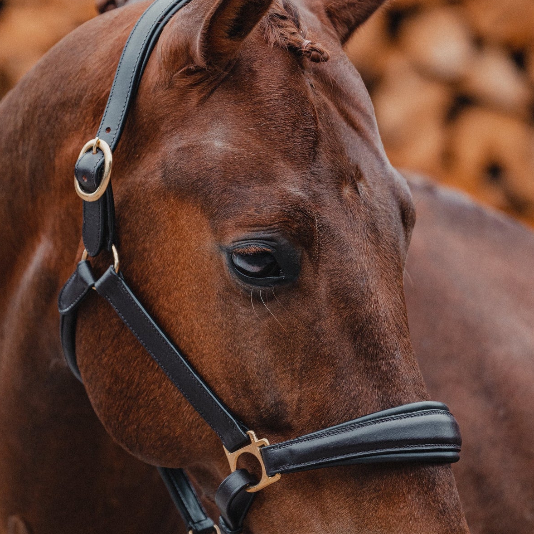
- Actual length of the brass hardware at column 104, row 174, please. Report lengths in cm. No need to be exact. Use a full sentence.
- The length of the brass hardware at column 104, row 174 is about 5 cm.
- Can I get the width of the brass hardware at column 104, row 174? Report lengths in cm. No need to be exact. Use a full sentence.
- The true width of the brass hardware at column 104, row 174 is 3 cm.
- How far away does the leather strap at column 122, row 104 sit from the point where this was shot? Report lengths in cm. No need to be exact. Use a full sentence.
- The scene depth at the leather strap at column 122, row 104 is 102 cm.
